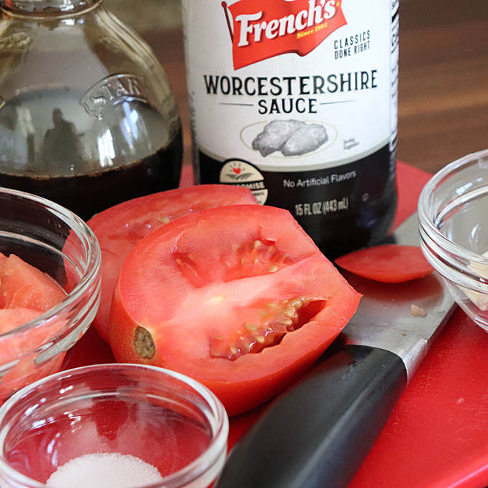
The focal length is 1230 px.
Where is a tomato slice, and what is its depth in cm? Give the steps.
Pixel: (230, 301)
Edge pixels: (112, 303), (358, 301)
Span in pixels = sqrt((358 - 112)**2 + (303 - 301)**2) = 246 px
Actual span ~ 7.2 cm
Depth = focal length * actual span / span in pixels = 1230 * 7.2 / 246 = 36.0 cm
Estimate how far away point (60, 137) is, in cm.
41.7
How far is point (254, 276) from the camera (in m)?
0.366
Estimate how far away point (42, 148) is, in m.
0.417
